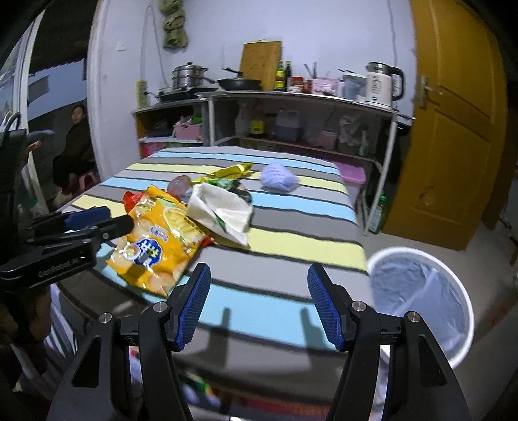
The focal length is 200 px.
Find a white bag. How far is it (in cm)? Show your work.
Location: (223, 210)
Edge pixels: (189, 197), (249, 225)
Size in pixels = sqrt((249 - 189)^2 + (225 - 197)^2) = 66 px
Physical size ≈ 8.2 cm
Depth = focal length * physical size / size in pixels = 200 * 8.2 / 66 = 24.8 cm
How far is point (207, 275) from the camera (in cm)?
11.2
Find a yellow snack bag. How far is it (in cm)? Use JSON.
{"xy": [161, 239], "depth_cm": 20.9}
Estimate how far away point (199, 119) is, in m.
1.097
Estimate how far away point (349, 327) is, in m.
0.064
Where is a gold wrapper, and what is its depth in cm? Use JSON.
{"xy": [226, 172], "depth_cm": 38.2}
